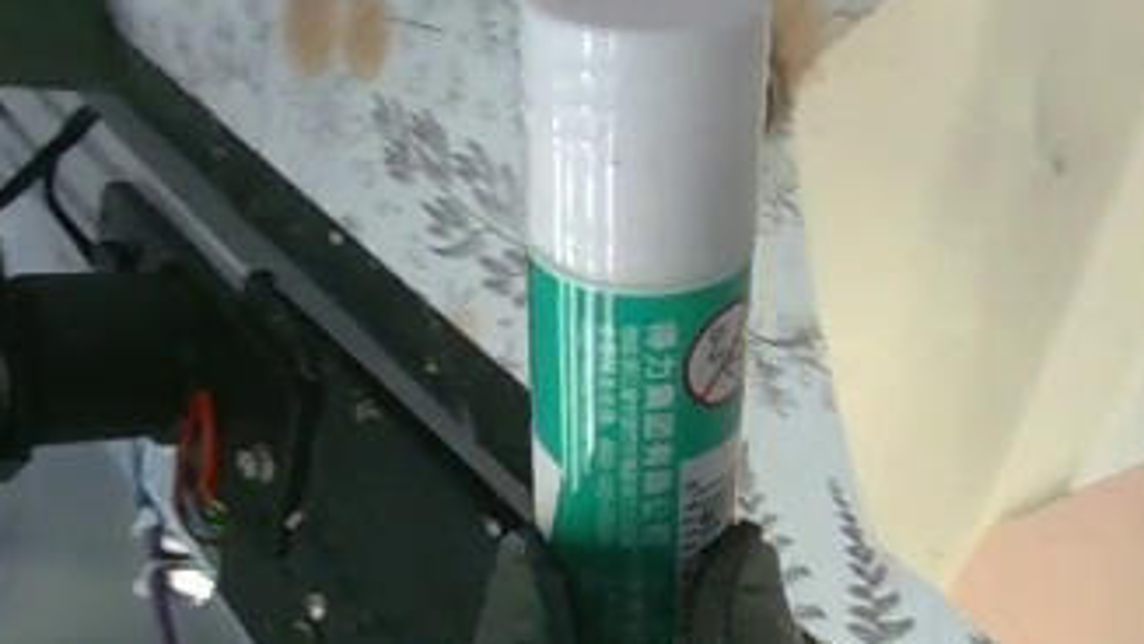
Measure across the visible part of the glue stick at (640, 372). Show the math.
Physical size ≈ 1.8 cm
Opposite edges: (530, 372), (743, 372)
Apparent size = 743 − 530 = 213 px
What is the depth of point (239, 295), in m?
0.542
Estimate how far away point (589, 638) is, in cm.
11.1
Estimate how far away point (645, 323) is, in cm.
12.3
